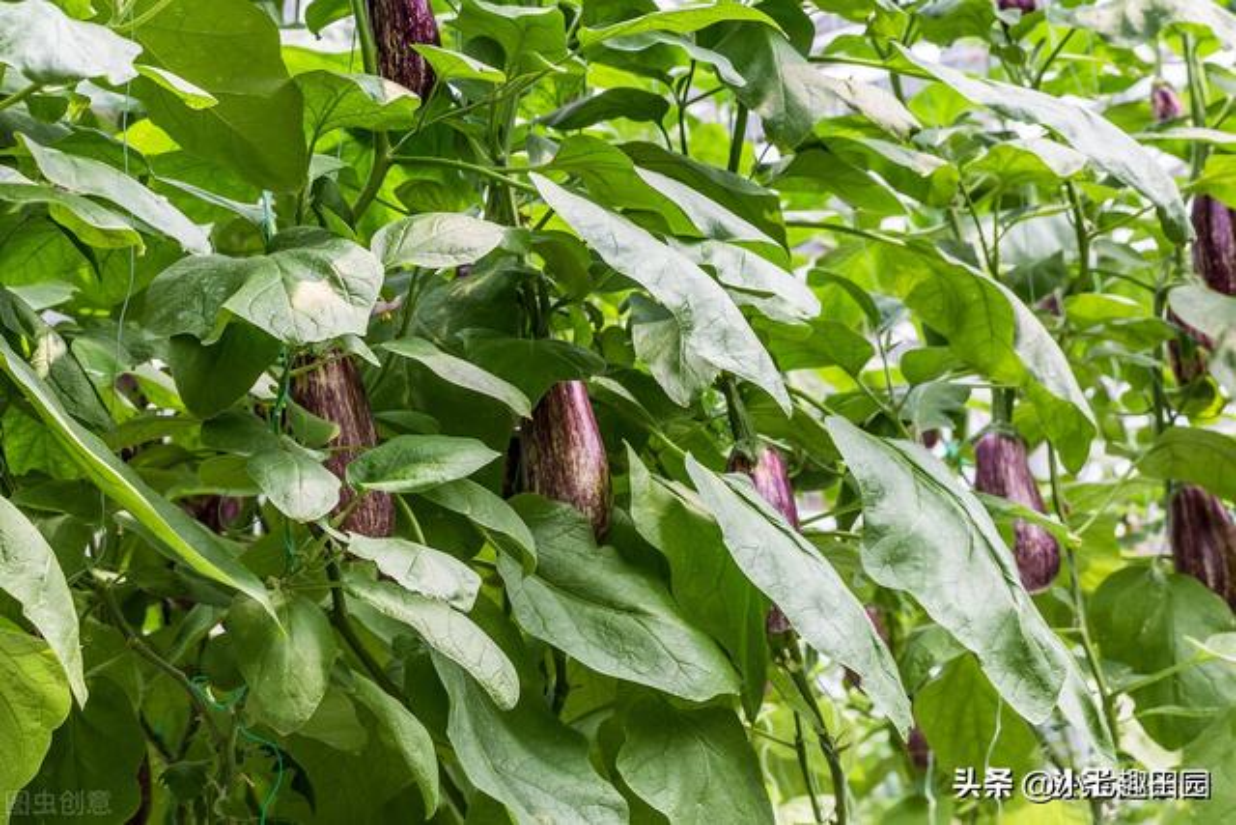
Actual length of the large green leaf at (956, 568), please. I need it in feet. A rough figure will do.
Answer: 1 ft
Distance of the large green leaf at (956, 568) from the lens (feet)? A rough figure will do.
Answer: 7 ft
